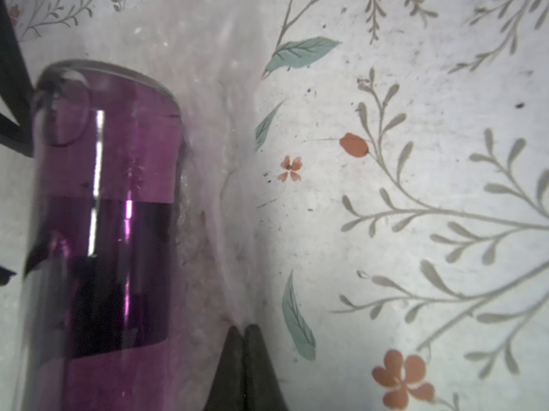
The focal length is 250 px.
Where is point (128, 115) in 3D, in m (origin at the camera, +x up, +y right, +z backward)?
(0.031, -0.055, -0.085)

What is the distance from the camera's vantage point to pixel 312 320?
3.90 inches

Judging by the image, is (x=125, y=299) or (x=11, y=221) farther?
(x=11, y=221)

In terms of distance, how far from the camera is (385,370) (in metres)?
0.093

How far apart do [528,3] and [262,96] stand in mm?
90

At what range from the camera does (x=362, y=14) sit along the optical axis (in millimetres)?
98

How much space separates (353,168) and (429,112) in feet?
0.100

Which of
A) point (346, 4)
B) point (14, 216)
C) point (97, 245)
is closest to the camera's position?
point (97, 245)

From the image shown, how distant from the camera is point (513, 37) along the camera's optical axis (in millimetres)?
88

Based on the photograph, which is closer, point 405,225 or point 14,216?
point 405,225

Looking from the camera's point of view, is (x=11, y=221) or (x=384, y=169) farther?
(x=11, y=221)

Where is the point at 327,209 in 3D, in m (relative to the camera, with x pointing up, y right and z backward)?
(-0.001, 0.020, -0.100)

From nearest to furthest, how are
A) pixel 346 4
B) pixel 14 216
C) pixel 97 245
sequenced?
pixel 97 245, pixel 346 4, pixel 14 216

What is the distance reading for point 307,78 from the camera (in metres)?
0.103

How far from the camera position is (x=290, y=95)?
0.345ft

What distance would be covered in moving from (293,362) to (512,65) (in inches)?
4.81

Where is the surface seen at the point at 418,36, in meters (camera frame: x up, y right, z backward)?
(0.057, 0.051, -0.093)

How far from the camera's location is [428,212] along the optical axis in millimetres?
92

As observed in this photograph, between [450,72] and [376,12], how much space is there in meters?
0.034

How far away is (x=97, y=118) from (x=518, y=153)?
139 millimetres

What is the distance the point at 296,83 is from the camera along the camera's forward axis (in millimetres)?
104

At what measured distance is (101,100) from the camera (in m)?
0.080

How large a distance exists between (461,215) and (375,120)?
0.042m
